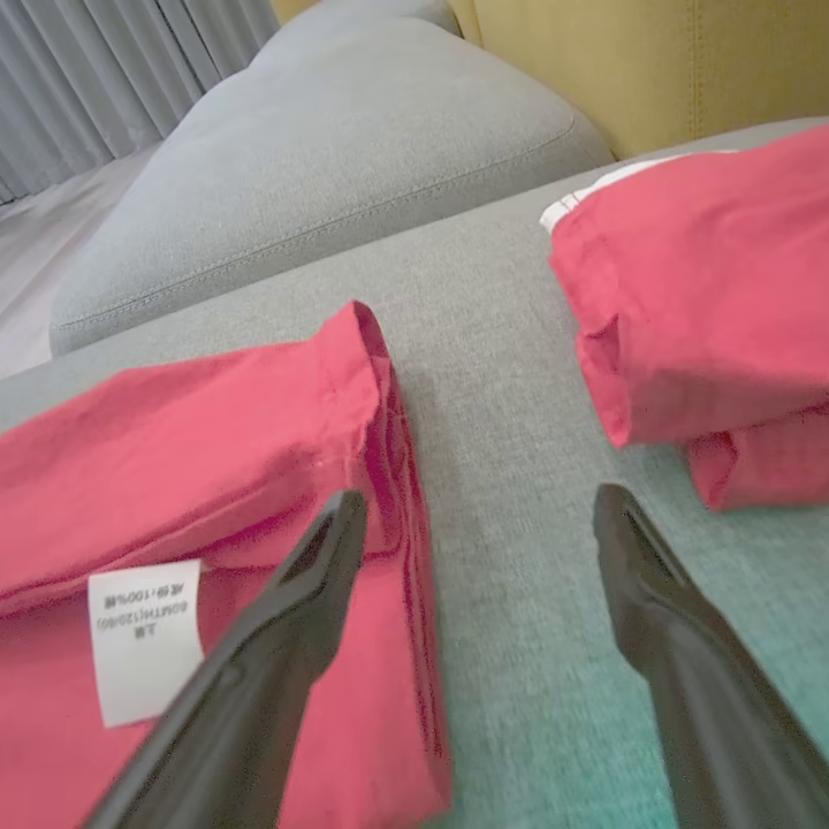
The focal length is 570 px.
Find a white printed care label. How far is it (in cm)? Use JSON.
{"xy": [141, 600], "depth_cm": 12.7}
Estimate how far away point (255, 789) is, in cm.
6.5
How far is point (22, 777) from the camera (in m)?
0.13
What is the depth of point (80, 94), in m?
2.91
